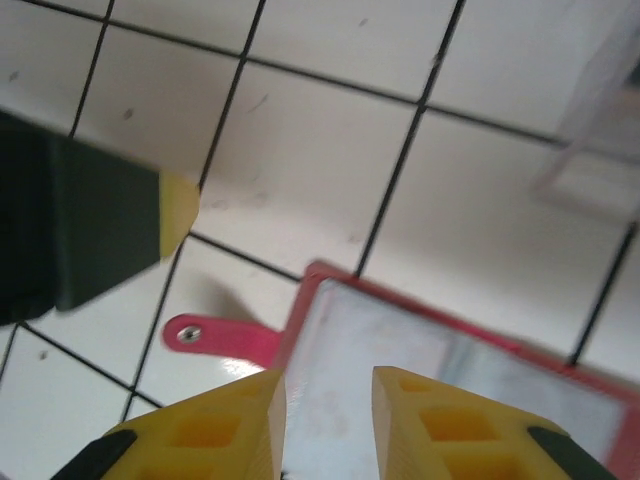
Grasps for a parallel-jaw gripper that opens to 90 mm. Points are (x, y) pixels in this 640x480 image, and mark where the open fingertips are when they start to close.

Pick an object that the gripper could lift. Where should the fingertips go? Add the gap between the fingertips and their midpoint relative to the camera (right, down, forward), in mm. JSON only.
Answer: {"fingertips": [[206, 369], [231, 294]], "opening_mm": 43, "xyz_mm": [-53, 46, 206]}

